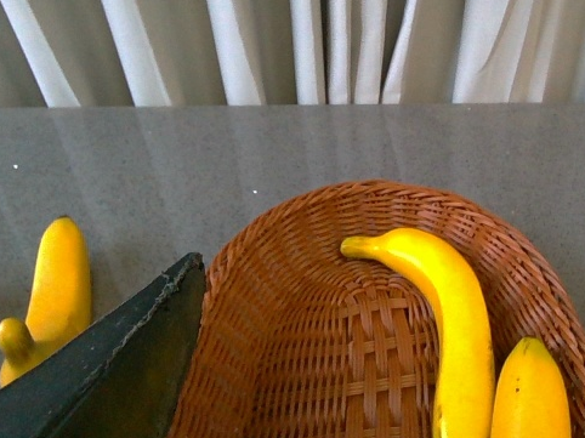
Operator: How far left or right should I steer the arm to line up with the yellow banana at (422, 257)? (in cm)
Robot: About 3.2 cm right.
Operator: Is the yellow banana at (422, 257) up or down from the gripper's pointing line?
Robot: It's down.
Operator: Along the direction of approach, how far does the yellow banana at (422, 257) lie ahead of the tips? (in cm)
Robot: 18.7 cm or so.
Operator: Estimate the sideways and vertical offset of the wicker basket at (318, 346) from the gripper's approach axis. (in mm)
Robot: Go 40 mm left and 203 mm down.
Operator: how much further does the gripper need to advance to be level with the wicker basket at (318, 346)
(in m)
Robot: Looks like 0.144 m.
